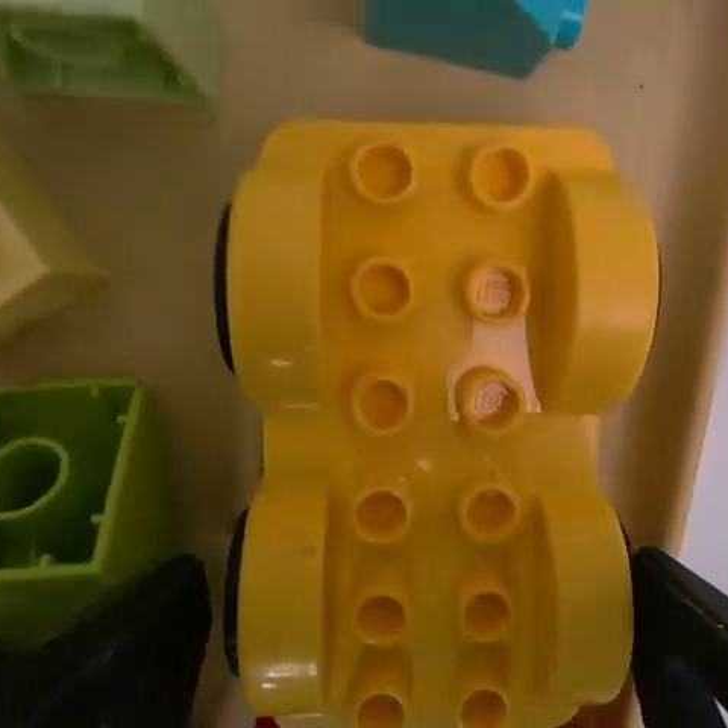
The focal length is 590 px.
Which way must the pale green block located at 84,46 move, left or right in the image, to line up with the gripper?

right

Looking at the picture, would you say the pale green block located at 84,46 is left or right of the teal block located at 446,31?

left

Considering only up and down in the image, which one takes the gripper toward the pale green block located at 84,46?

up

